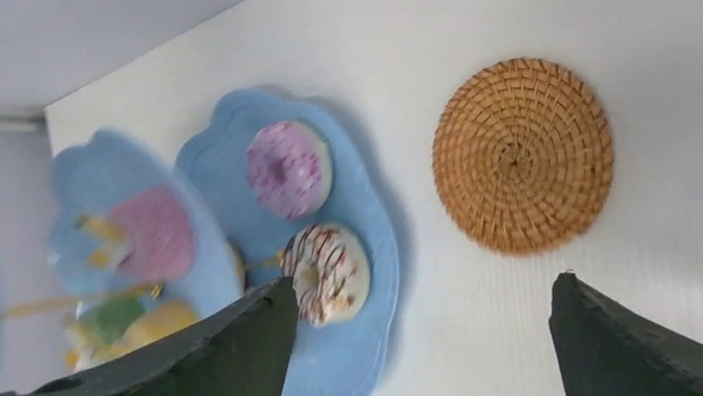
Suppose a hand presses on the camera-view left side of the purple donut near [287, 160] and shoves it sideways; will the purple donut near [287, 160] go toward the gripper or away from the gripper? toward the gripper
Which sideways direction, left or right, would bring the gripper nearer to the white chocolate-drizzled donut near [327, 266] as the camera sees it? left
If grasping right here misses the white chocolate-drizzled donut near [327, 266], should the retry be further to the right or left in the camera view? left
